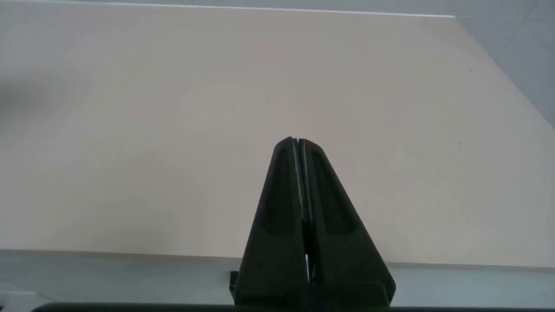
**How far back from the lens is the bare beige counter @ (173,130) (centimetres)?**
around 42.2 cm

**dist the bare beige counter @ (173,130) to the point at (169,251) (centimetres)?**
around 18.2 cm

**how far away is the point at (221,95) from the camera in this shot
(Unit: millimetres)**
around 475 mm

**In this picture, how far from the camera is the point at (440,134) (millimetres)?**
around 444 mm

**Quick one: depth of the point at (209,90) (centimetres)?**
around 48.2 cm

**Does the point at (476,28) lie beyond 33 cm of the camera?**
yes

